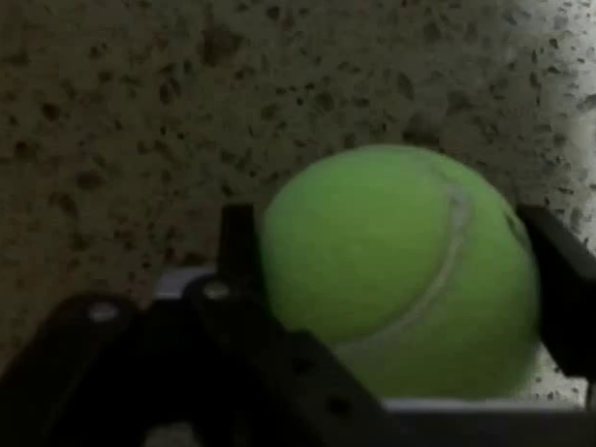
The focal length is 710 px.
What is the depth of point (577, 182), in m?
0.201
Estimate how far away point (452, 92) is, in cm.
19.4
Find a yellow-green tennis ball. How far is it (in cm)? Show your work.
Location: (397, 261)
Opposite edges: (264, 271), (536, 271)
Size in the image = 536 - 264 = 272 px
Actual size ≈ 5.4 cm
Distance = focal length * actual size / size in the image = 710 * 5.4 / 272 = 14.1 cm
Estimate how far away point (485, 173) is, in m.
0.197
